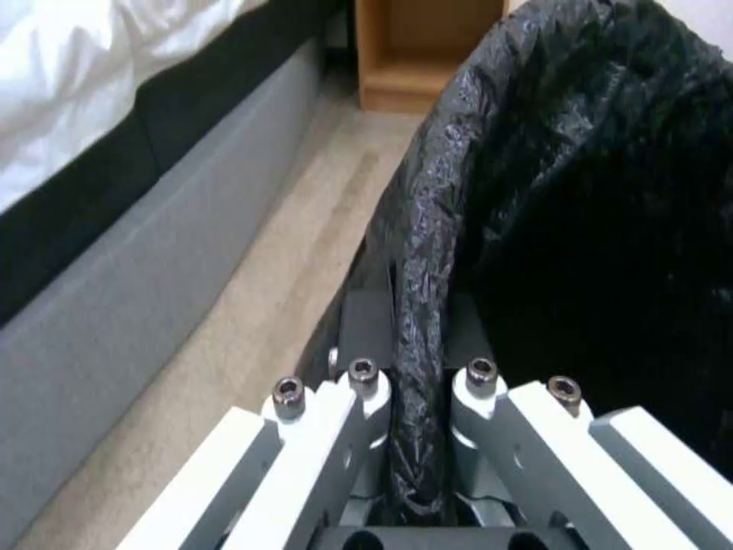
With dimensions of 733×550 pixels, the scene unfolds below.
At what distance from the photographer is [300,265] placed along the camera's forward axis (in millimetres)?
734

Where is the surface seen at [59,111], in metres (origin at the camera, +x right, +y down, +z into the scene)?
(-0.312, -0.126, 0.377)

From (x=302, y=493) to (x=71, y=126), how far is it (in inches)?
18.42

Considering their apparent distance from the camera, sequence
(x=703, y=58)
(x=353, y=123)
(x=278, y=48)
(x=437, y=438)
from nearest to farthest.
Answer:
(x=437, y=438) → (x=703, y=58) → (x=278, y=48) → (x=353, y=123)

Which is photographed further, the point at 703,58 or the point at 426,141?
the point at 703,58

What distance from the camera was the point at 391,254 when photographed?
0.428 feet

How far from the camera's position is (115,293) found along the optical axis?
49.9 centimetres

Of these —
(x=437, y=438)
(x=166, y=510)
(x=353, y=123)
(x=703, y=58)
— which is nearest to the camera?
(x=166, y=510)

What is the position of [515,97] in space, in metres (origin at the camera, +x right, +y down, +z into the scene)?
(0.053, -0.049, 0.135)

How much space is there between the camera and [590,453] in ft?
0.22

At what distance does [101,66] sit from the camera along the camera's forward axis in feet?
1.33

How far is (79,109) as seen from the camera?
397 mm

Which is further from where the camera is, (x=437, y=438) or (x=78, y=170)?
(x=78, y=170)

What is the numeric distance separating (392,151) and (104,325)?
0.71 m

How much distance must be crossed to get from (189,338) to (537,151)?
0.62m

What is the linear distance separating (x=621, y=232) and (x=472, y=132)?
0.12m

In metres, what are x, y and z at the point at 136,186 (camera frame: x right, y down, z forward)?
(-0.323, -0.097, 0.519)

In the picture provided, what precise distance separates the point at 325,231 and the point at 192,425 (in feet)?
1.27

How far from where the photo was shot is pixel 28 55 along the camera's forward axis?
0.34 m

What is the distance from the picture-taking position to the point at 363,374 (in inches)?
3.71

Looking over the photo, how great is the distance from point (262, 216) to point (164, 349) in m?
0.30

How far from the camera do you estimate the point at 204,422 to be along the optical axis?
53.5 cm

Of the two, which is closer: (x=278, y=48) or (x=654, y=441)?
(x=654, y=441)
